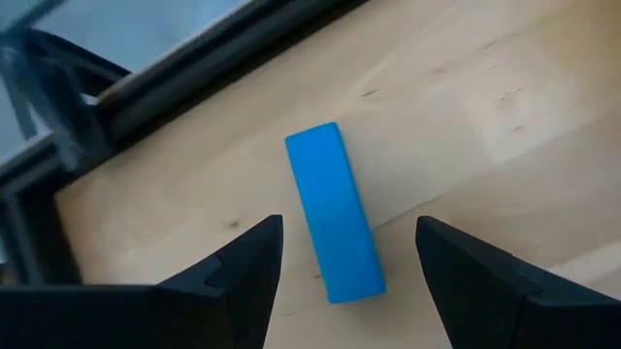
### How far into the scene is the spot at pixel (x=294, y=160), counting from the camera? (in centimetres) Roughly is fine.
14

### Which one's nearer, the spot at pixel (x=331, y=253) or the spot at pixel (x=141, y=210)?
spot at pixel (x=331, y=253)

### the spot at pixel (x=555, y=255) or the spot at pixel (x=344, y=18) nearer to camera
spot at pixel (x=555, y=255)

